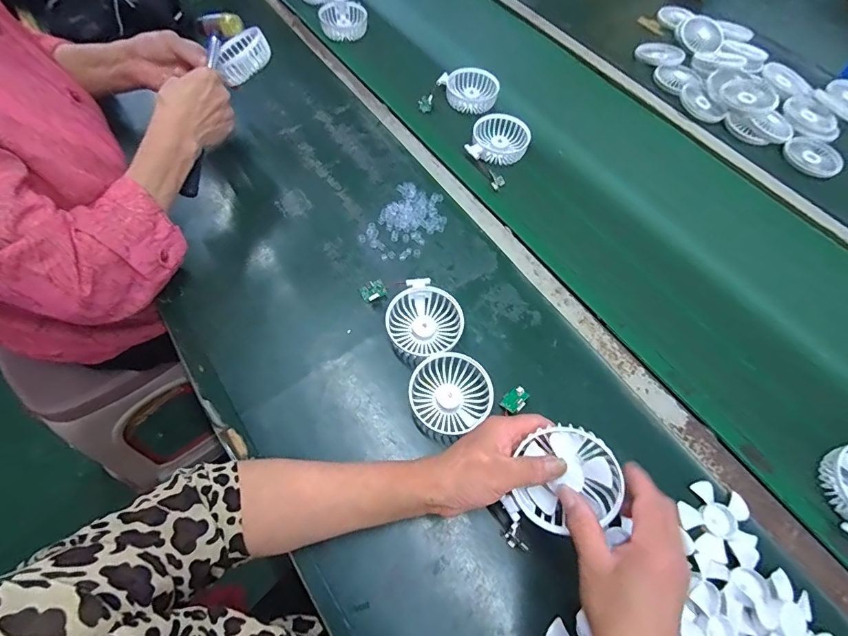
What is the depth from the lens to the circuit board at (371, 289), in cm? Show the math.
Edges: (360, 296), (384, 286)
Real size parallel to the image plane ~ 3.3 cm
Size in pixels = sqrt((384 - 360)**2 + (296 - 286)**2) = 26 px
Focal length ~ 420 px
Depth = focal length * real size / size in pixels = 420 * 3.3 / 26 = 53.3 cm
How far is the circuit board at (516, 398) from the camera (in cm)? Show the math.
Edges: (525, 389), (503, 411)
Real size parallel to the image plane ~ 3.5 cm
Size in pixels = sqrt((525 - 503)**2 + (411 - 389)**2) = 31 px
Depth = focal length * real size / size in pixels = 420 * 3.5 / 31 = 47.4 cm
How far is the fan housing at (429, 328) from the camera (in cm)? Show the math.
Edges: (406, 280), (439, 353)
Real size parallel to the image plane ~ 9.7 cm
Size in pixels = sqrt((439 - 406)**2 + (353 - 280)**2) = 80 px
Depth = focal length * real size / size in pixels = 420 * 9.7 / 80 = 50.9 cm
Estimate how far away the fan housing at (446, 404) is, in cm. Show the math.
Edges: (448, 351), (448, 445)
Real size parallel to the image plane ~ 10.6 cm
Size in pixels = 445 - 351 = 94 px
Depth = focal length * real size / size in pixels = 420 * 10.6 / 94 = 47.4 cm
